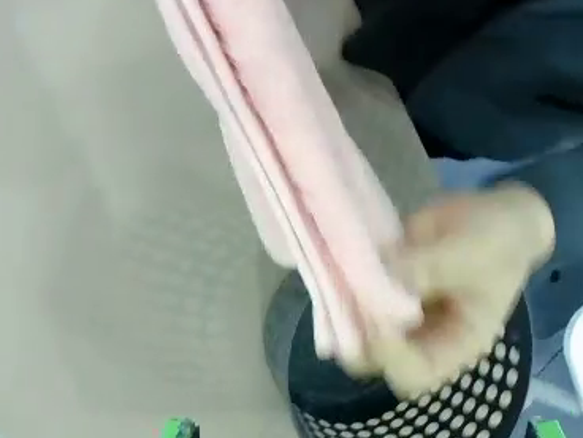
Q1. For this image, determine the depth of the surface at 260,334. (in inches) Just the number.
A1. 24.7

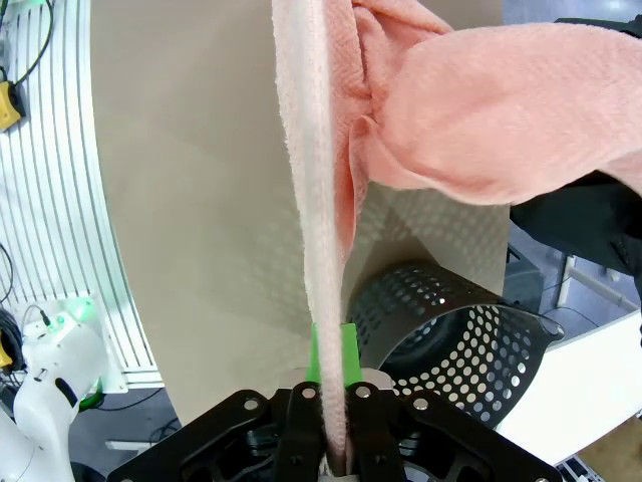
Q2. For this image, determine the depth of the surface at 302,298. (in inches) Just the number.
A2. 20.7

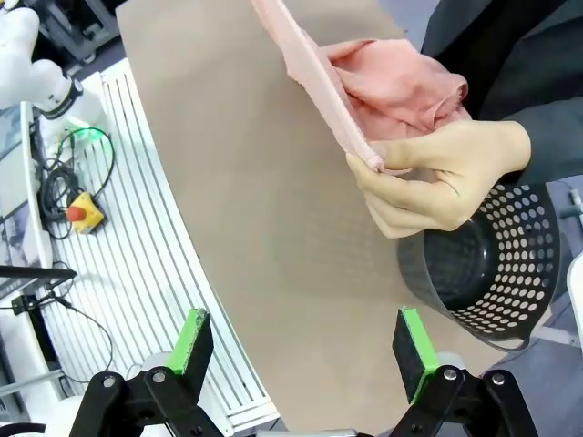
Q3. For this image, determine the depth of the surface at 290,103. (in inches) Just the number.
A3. 24.3

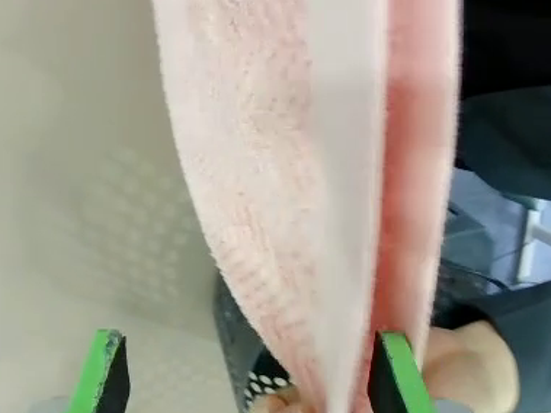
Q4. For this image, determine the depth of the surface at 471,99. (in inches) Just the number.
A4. 21.4

